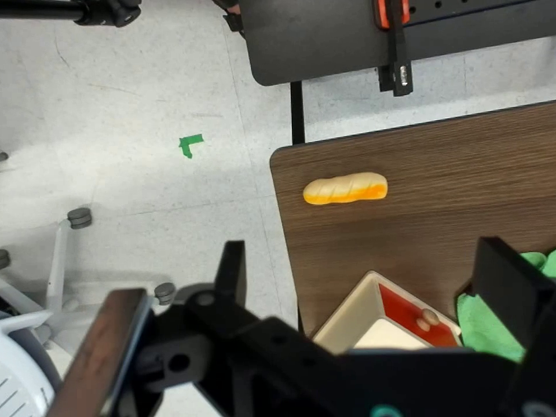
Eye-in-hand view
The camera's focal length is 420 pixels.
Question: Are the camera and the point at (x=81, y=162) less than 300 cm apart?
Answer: Yep.

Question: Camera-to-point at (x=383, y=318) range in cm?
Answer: 47.7

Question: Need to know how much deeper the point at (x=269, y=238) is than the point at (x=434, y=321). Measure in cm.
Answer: 83.0

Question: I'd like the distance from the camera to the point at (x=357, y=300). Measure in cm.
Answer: 55.9

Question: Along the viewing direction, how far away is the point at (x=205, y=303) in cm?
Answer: 11.2

